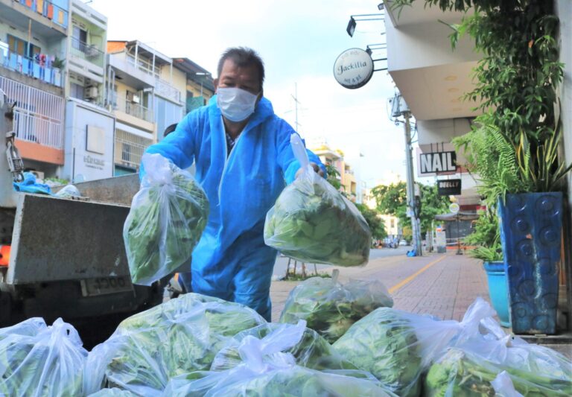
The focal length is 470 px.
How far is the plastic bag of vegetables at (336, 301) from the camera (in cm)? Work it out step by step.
Opposite edges: (279, 321), (393, 302)
True size ~ 38.7 cm
Size in pixels = sqrt((393 - 279)**2 + (321 - 302)**2) = 116 px
Distance from the camera = focal length * true size / size in pixels = 470 * 38.7 / 116 = 156.8 cm
